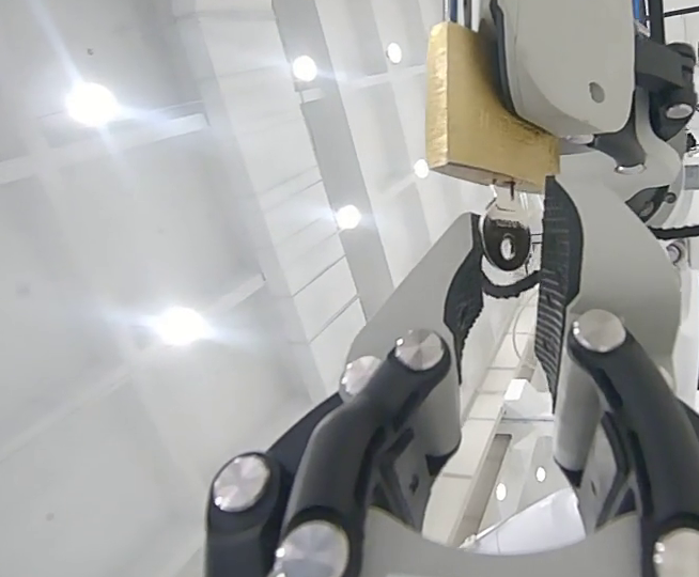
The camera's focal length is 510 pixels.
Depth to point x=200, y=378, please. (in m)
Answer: 4.04 m
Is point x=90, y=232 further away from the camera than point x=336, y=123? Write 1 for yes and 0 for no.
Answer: 0
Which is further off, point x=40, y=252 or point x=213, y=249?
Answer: Point x=213, y=249
